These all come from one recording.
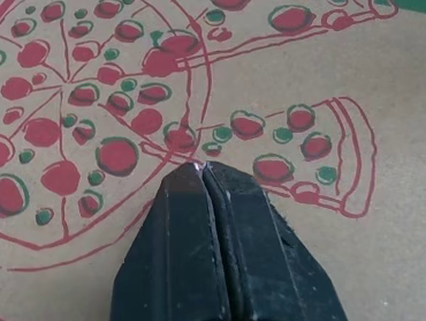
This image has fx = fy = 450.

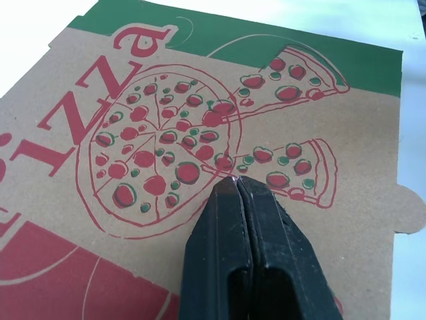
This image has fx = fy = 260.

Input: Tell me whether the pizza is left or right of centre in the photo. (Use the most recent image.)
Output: Right.
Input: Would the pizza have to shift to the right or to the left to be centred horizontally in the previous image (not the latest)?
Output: Left.
